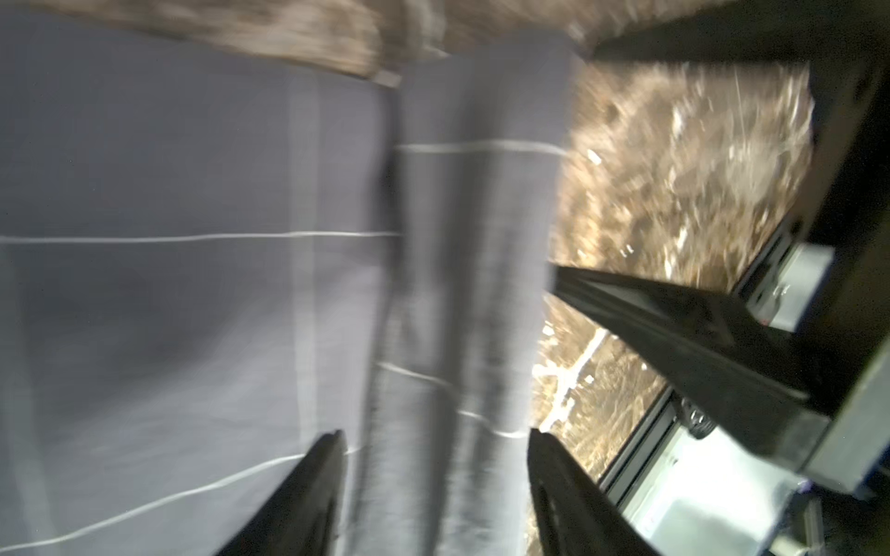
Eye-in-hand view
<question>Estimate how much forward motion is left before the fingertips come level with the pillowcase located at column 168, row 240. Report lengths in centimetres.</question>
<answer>~4.3 cm</answer>
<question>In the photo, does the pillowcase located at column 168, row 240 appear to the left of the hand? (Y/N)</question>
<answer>Y</answer>
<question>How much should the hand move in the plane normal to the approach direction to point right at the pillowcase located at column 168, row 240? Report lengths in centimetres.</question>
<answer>left by 9.8 cm, then up by 4.7 cm</answer>
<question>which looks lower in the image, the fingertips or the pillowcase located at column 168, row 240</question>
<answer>the fingertips</answer>
